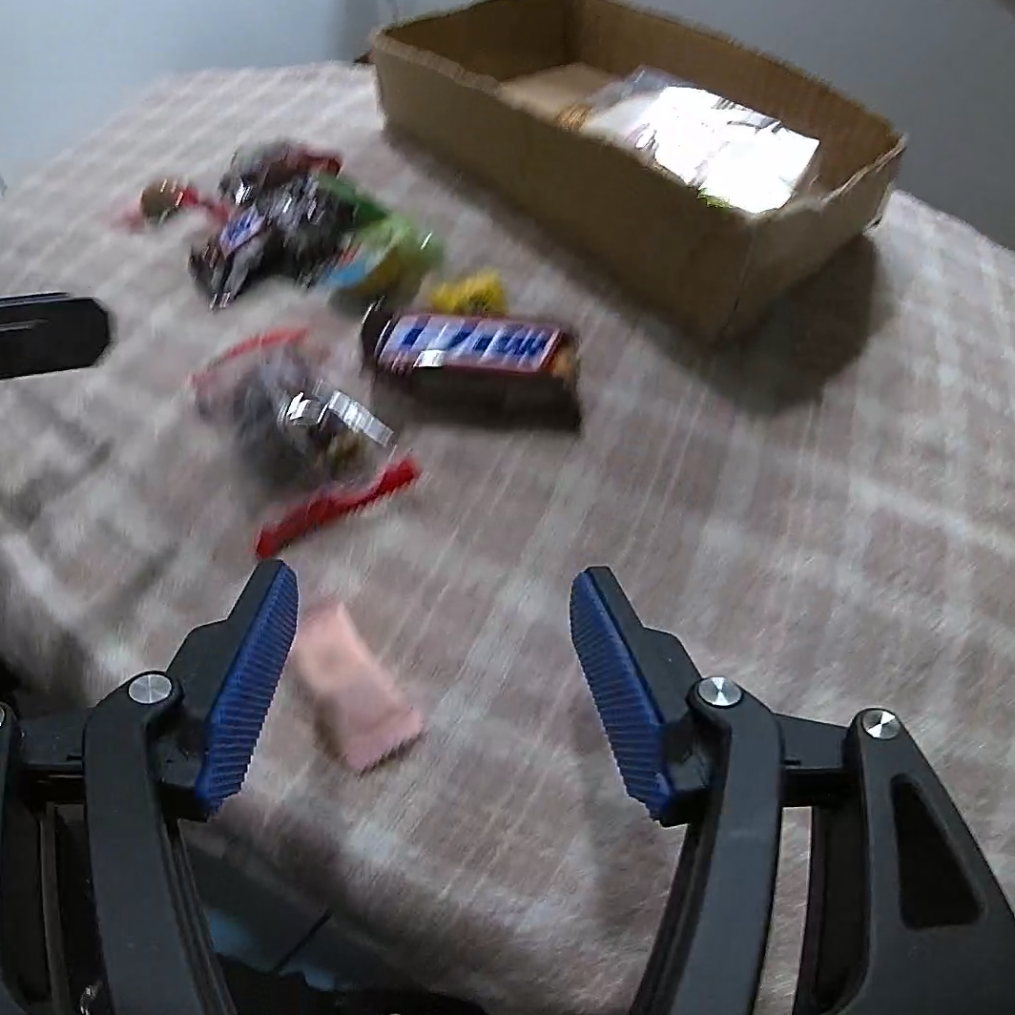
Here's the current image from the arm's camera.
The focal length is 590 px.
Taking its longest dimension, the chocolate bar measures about 2.7in.
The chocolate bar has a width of 1.3in.
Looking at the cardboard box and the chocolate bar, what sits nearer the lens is the chocolate bar.
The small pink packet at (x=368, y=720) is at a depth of 5.4in.
